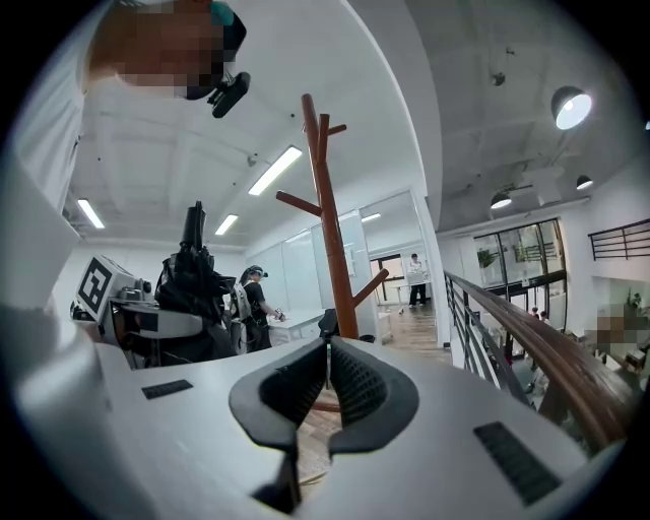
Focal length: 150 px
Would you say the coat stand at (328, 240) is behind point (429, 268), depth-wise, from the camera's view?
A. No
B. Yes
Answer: A
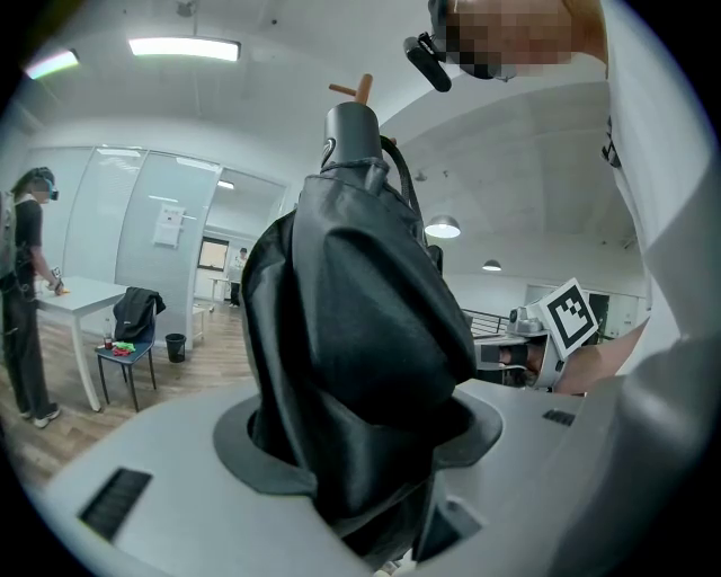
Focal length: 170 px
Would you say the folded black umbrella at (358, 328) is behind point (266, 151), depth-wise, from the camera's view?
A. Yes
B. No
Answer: B
